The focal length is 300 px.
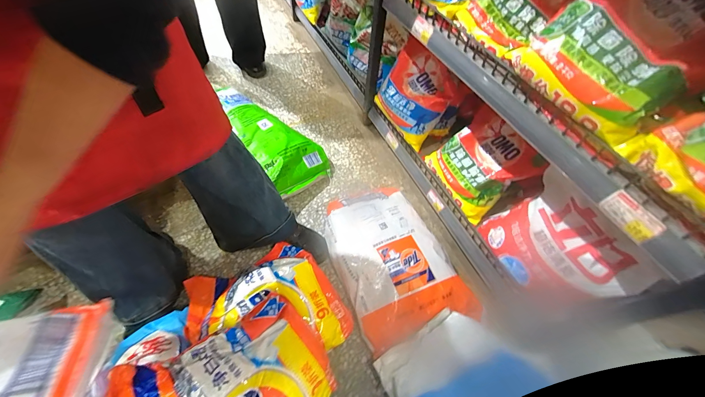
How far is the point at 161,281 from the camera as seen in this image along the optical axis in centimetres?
69.0

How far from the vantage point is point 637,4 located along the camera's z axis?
43.3 centimetres

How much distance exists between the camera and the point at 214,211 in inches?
29.53

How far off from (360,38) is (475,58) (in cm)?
61.6

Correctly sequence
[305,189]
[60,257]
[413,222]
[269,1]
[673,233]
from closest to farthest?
[673,233] < [60,257] < [413,222] < [305,189] < [269,1]

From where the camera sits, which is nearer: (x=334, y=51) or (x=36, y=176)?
(x=36, y=176)

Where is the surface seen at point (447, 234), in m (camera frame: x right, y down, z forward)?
(0.305, 0.117, 0.949)

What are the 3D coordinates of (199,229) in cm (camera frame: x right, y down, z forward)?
(-47.6, 9.8, 91.9)

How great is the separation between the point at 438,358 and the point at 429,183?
503mm

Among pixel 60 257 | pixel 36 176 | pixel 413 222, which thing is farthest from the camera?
pixel 413 222

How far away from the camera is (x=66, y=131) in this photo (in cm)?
27.5

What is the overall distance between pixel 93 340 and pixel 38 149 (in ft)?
1.240

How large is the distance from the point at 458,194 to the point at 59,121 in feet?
2.696

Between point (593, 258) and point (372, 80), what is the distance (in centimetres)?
81.6

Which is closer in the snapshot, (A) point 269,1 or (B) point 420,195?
(B) point 420,195

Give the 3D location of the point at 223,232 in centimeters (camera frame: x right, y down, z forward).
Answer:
(-36.2, 9.5, 82.9)

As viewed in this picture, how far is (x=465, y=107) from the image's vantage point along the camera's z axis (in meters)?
1.021

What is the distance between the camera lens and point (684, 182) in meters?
0.377

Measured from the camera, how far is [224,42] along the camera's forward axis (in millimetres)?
1353

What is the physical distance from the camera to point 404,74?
97.3 cm

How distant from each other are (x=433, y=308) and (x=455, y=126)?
642 mm

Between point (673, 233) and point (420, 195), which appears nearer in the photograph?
point (673, 233)

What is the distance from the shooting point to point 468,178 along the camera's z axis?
83.3 cm
